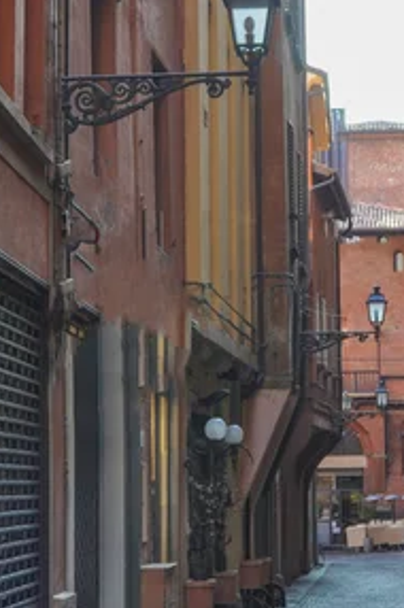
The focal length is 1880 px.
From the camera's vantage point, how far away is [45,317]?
11.5 metres

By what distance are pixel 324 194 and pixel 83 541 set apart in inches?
1330

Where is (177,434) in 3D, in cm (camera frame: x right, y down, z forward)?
(-23, 123, 1782)

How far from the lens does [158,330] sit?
16.6 m

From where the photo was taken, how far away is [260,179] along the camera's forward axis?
26991mm

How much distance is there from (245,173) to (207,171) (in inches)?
208

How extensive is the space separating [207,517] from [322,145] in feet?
120

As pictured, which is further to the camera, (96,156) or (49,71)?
(96,156)

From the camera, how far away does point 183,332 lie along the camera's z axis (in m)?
18.2

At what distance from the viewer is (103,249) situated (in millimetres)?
13875

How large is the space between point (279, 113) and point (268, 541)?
296 inches

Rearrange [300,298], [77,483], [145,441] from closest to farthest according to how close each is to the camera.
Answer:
[77,483]
[145,441]
[300,298]

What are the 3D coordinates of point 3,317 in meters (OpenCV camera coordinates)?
(-1.10, 0.07, 10.46)

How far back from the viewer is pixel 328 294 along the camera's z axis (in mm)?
48587

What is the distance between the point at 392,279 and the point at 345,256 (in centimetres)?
231

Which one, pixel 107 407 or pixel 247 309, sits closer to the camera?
pixel 107 407

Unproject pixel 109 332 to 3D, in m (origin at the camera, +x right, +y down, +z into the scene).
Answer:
(-0.69, 0.21, 14.14)

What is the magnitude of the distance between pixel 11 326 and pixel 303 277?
21.6 m

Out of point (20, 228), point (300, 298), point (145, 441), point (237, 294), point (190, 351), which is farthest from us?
point (300, 298)

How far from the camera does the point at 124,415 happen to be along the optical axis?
1474 centimetres

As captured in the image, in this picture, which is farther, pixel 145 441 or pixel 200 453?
pixel 200 453

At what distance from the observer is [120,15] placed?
14.8 metres

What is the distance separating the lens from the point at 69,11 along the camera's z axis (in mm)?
12537
